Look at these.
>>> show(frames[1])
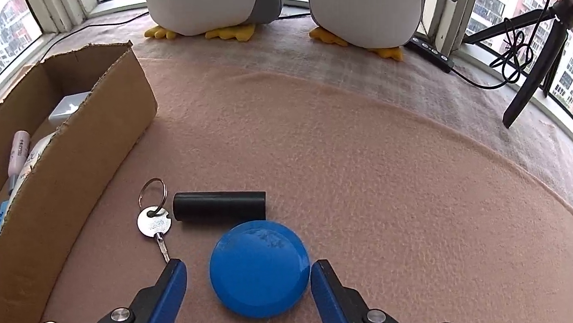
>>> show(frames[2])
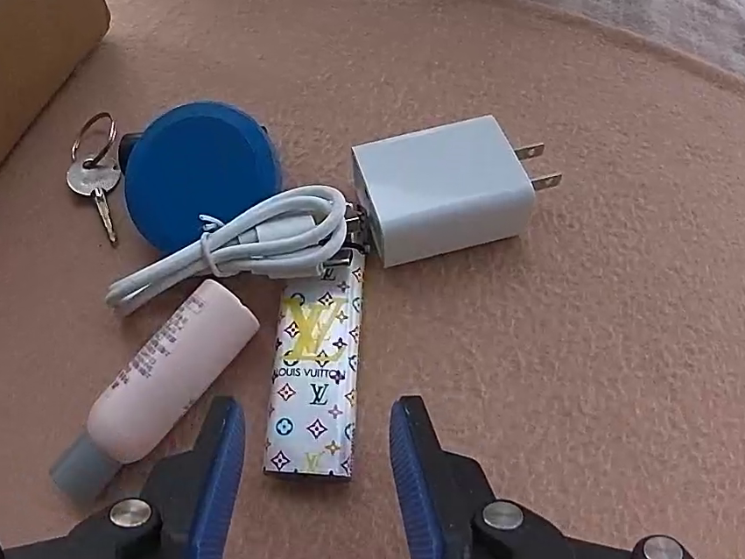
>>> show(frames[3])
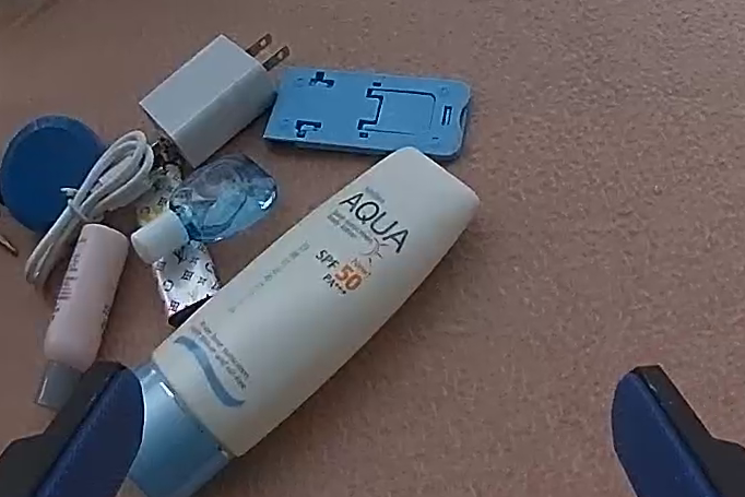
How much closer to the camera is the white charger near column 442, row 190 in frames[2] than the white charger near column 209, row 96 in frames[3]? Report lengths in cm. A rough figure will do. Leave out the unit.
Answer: 11
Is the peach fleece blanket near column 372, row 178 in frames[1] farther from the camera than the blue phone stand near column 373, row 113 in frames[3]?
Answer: no
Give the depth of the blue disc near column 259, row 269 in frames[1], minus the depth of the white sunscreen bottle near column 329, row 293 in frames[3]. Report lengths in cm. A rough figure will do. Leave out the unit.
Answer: -8
